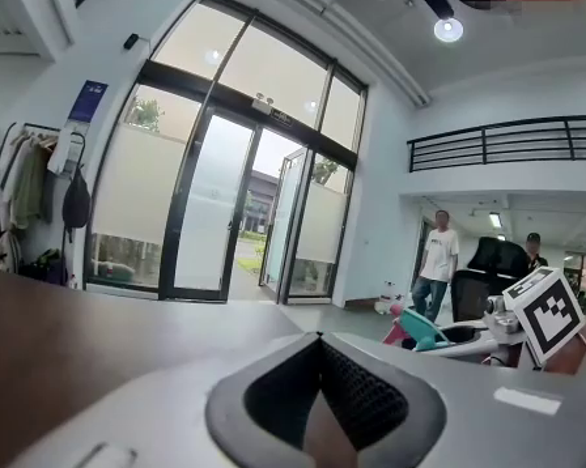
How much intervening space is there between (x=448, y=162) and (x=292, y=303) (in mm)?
3774

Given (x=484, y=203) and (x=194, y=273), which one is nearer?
(x=194, y=273)

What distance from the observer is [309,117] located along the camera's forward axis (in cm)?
286.4

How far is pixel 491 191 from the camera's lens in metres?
2.236

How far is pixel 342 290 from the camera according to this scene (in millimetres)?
3109

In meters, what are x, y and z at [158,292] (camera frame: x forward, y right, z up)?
(2.092, -1.580, -0.665)

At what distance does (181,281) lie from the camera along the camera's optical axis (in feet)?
7.385

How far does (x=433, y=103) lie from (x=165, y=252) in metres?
5.609

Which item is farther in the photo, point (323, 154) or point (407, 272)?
point (407, 272)

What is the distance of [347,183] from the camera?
130.94 inches

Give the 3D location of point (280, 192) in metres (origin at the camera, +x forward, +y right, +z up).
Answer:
(3.280, -0.213, 0.687)

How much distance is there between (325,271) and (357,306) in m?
0.905

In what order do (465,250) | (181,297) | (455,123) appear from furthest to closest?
(465,250)
(455,123)
(181,297)

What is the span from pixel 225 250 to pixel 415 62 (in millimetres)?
5157

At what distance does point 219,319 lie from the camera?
48.9 cm

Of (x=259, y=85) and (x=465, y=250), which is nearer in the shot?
(x=259, y=85)

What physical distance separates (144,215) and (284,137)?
2075 millimetres

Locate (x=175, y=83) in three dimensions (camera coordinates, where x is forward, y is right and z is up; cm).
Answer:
(190.6, -145.3, 178.8)

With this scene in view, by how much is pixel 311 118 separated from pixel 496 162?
3173 mm

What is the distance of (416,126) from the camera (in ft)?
11.764

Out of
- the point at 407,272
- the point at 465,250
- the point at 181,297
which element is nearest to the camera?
the point at 181,297

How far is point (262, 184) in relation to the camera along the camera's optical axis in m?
2.955

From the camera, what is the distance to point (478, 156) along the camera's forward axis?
244.1 centimetres
